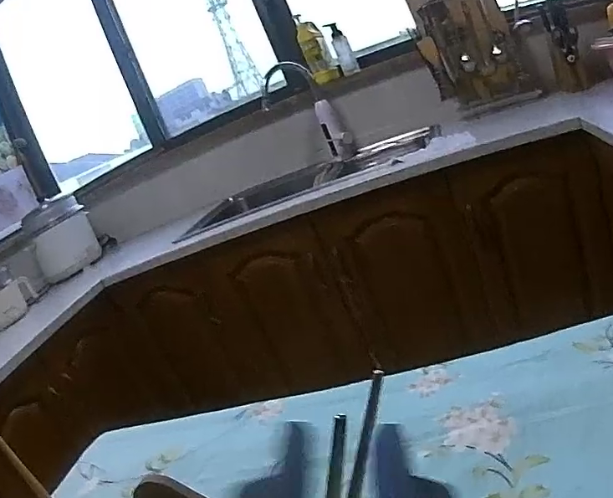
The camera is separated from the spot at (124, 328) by 1.57 metres.
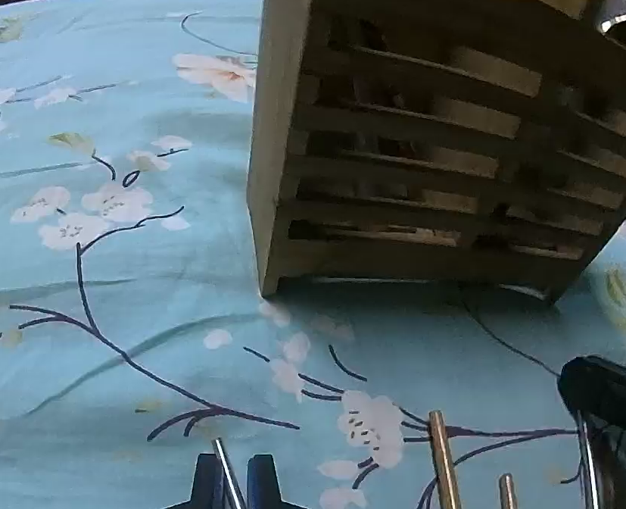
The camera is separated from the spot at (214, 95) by 0.25 metres.
